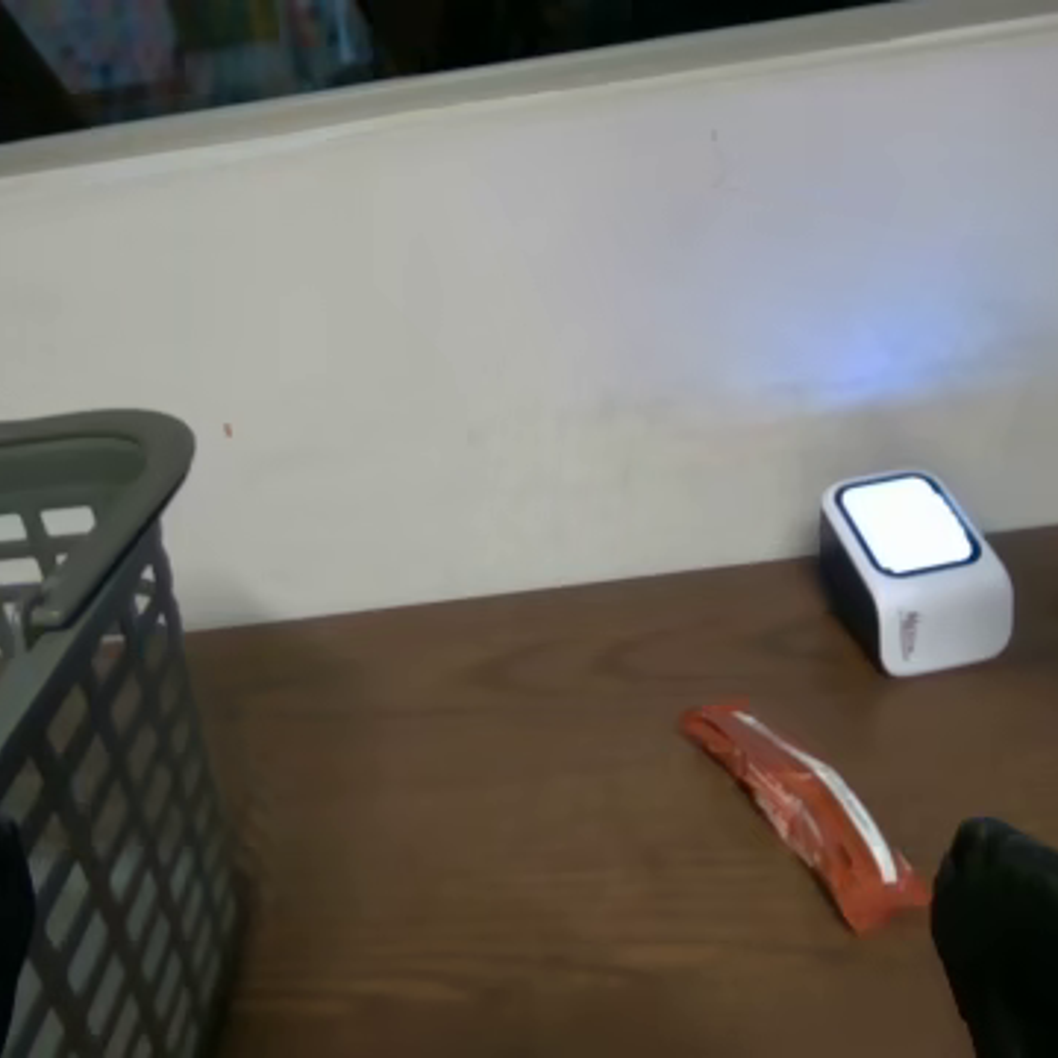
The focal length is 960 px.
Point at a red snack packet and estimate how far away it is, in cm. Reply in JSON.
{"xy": [815, 812], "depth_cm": 50.2}
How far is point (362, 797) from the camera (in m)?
0.58
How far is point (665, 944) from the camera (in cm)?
46.7
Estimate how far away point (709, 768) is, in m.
0.56
